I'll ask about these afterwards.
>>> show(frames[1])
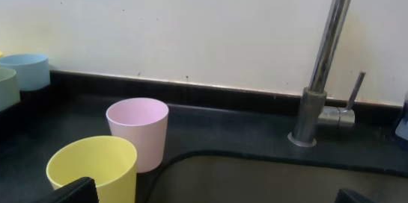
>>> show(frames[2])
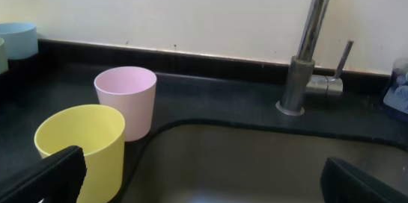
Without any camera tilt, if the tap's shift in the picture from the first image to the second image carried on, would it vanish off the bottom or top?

Top

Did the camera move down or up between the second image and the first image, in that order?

Up

